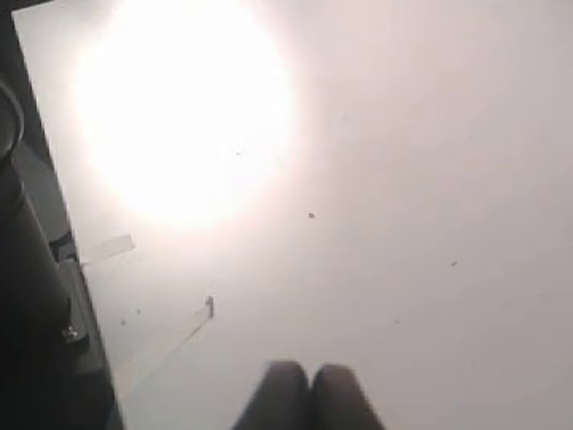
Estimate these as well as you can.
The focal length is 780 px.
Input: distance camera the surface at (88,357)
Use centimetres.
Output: Roughly 44.2cm
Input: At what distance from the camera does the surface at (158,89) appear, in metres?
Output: Roughly 0.682m
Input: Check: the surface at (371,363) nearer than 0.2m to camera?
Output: No
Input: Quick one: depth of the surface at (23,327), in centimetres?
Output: Roughly 40.1cm
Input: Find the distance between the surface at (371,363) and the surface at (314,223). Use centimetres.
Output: Roughly 12.4cm
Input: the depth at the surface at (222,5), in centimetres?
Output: Roughly 79.7cm
